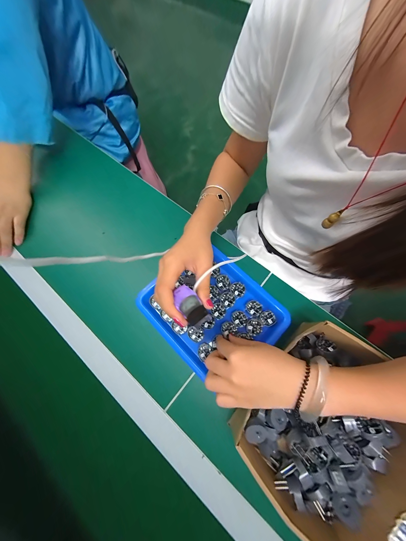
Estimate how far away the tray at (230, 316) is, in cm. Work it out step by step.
Edge pixels: (136, 299), (290, 323)
Physical span ≈ 26.9 cm
Apparent span = sqrt((290 - 136)^2 + (323 - 299)^2) = 156 px
Focal length ≈ 190 px
Distance from the camera = focal length * physical span / apparent span = 190 * 26.9 / 156 = 32.8 cm
